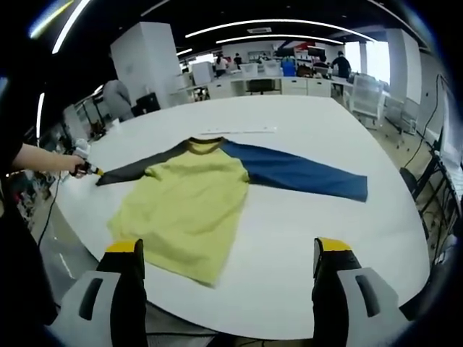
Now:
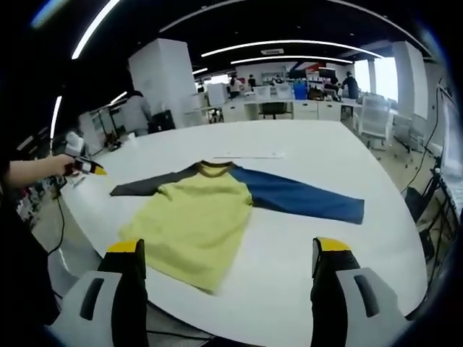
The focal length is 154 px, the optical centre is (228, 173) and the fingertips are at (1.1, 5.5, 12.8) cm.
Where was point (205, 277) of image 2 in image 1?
[201, 267]
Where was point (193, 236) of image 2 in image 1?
[185, 221]
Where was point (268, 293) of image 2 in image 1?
[271, 281]
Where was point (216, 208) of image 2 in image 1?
[209, 188]
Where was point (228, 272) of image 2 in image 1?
[226, 260]
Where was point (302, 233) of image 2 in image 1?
[303, 212]
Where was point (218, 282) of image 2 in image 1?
[216, 273]
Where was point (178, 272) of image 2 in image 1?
[172, 264]
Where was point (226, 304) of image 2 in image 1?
[225, 296]
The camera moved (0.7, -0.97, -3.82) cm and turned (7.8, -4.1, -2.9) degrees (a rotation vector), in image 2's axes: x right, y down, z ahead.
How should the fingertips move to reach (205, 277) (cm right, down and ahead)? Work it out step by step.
In image 1: (201, 267)
Lens distortion: too large to triangulate
Depth ≈ 23.4 cm
Right of the camera ≈ -4.3 cm
Down from the camera ≈ 19.1 cm
Offset = (right, down, depth) - fingertips = (-4.3, 19.1, 23.4) - (1.1, 5.5, 12.8) = (-5.4, 13.6, 10.6) cm
Between the fingers? no
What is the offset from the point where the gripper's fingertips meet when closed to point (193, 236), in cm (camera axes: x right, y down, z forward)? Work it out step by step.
In image 1: (185, 221)
Lens distortion: small
With the camera's turn undone = (185, 221) rotated by (-7.8, 4.1, 2.9) degrees = (192, 242)
Shift in y = 242 - 236 = 6 px, too small to triangulate
Depth ≈ 32.3 cm
Right of the camera ≈ -8.0 cm
Down from the camera ≈ 14.2 cm
Offset = (right, down, depth) - fingertips = (-8.0, 14.2, 32.3) - (1.1, 5.5, 12.8) = (-9.1, 8.7, 19.5) cm
Between the fingers? no
